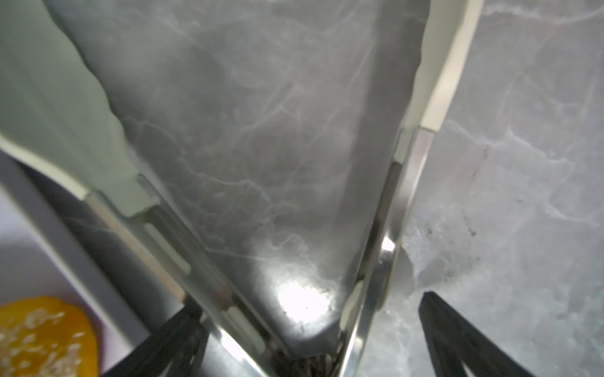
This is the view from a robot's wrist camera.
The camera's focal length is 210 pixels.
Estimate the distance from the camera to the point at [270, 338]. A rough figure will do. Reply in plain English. About 4 inches from the camera.
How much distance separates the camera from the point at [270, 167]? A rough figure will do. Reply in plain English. The depth is 4 inches.
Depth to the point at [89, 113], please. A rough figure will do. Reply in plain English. About 3 inches from the camera.
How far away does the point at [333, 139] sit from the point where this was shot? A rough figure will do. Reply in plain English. 4 inches, roughly.
